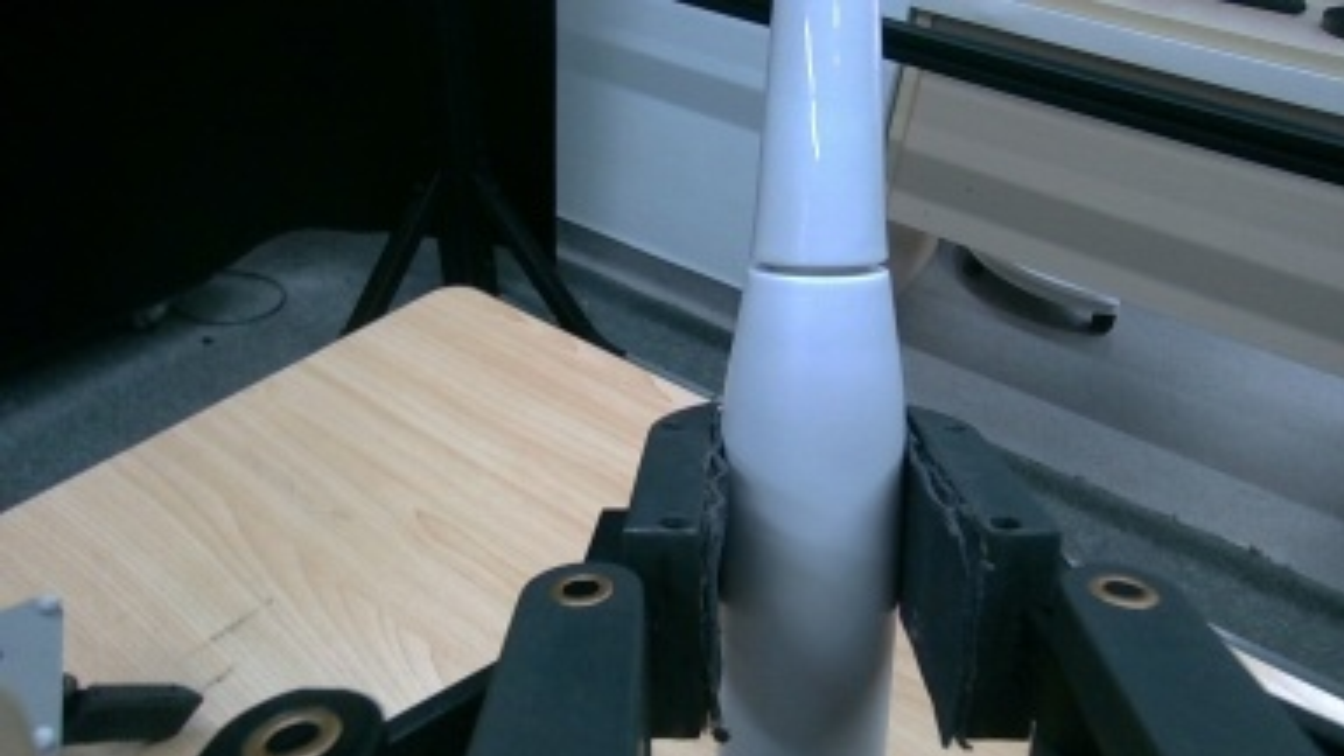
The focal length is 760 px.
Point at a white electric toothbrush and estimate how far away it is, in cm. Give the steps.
Location: (810, 407)
Endpoints: (722, 419), (904, 420)
Span in the image = √((904 − 722)² + (420 − 419)²) = 182 px
Real span ≈ 2.2 cm
Distance from the camera = focal length × real span ÷ span in the image = 760 × 2.2 ÷ 182 = 9.2 cm
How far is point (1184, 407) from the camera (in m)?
1.611
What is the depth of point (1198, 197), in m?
1.146
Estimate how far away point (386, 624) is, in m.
0.366
